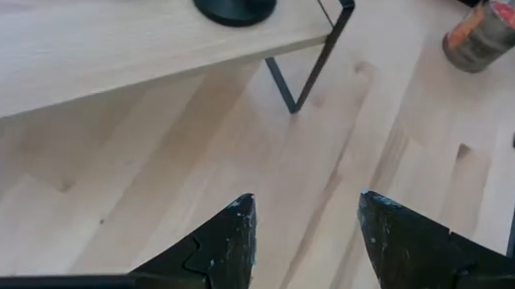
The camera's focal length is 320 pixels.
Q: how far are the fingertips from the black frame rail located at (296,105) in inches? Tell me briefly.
My estimate: 11.0 in.
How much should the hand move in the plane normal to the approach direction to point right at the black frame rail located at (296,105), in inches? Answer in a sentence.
Go 0.5 in right and 1.0 in down.
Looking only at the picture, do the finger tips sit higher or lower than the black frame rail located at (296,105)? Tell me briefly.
In the picture, the finger tips appear lower than the black frame rail located at (296,105).
